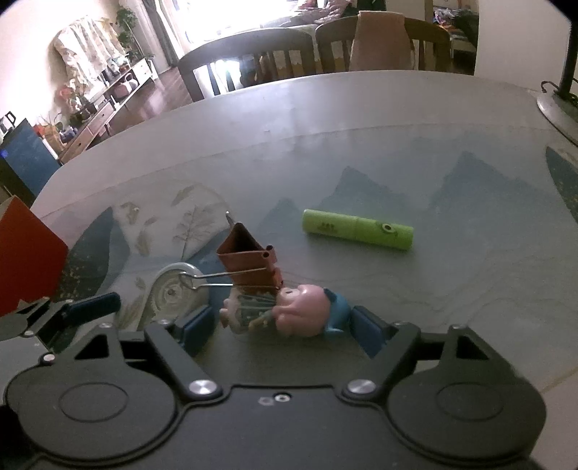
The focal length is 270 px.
[INFO] distance from camera to the green tube located at (350, 227): 183 mm
[INFO] the green tube located at (350, 227) width across: 16 mm
